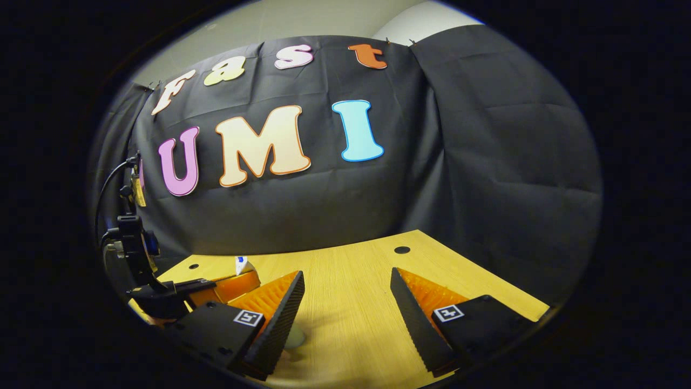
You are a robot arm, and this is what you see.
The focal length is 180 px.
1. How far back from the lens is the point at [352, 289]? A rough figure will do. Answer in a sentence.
Looking through the camera, the point at [352, 289] is about 344 mm away.
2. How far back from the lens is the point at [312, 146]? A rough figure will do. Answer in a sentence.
Looking through the camera, the point at [312, 146] is about 590 mm away.
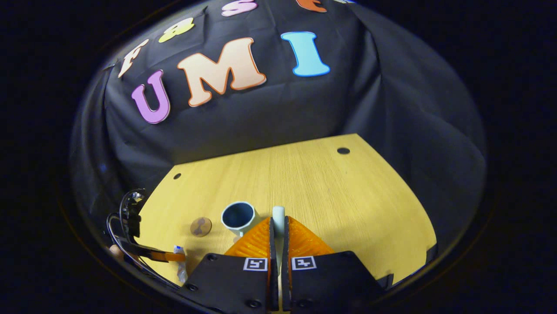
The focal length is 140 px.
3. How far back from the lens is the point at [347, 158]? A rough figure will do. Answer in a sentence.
Looking through the camera, the point at [347, 158] is about 441 mm away.
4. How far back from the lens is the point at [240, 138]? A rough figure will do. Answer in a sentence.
Looking through the camera, the point at [240, 138] is about 627 mm away.
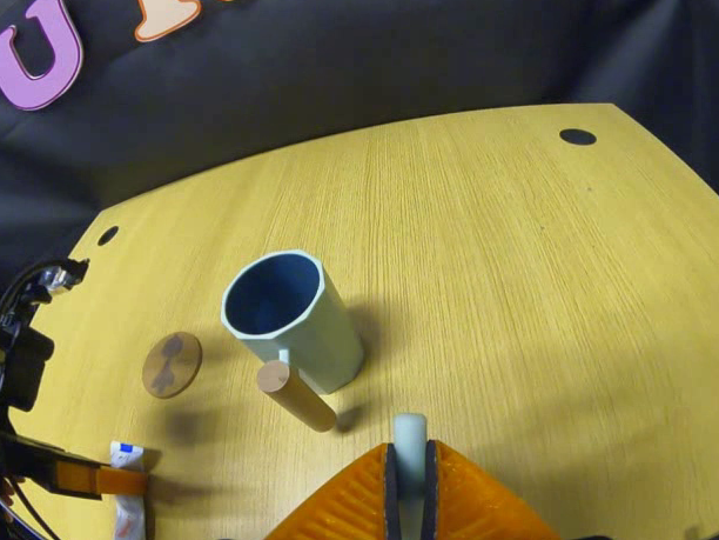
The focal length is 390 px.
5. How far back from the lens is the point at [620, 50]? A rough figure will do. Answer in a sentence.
Looking through the camera, the point at [620, 50] is about 404 mm away.
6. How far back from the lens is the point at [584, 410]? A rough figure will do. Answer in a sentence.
Looking through the camera, the point at [584, 410] is about 196 mm away.
